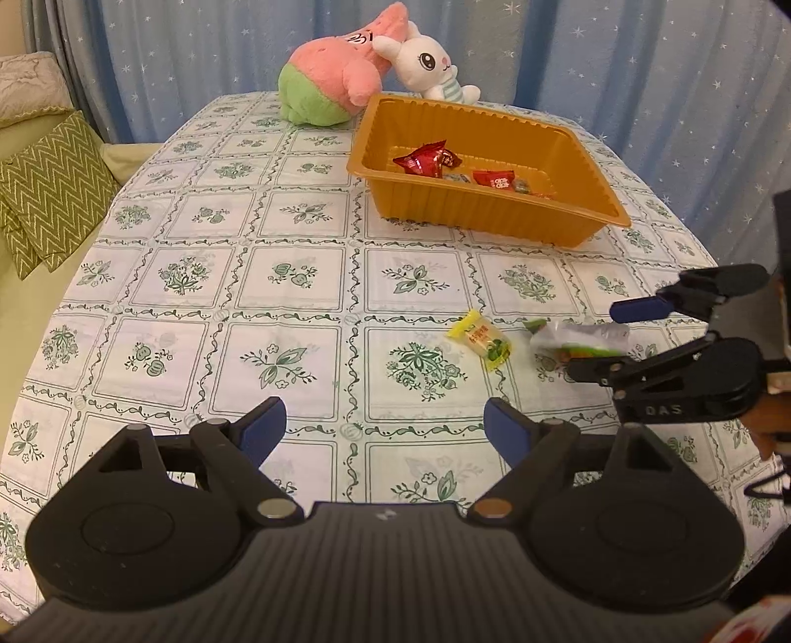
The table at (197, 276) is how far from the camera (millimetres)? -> about 282 mm
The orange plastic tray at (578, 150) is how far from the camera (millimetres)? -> about 374 mm
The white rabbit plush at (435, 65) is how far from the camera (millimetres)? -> about 448 mm
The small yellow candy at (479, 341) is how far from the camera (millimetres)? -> about 249 mm
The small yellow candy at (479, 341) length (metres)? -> about 0.046 m
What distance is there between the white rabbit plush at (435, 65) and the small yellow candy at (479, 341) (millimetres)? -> about 431 mm
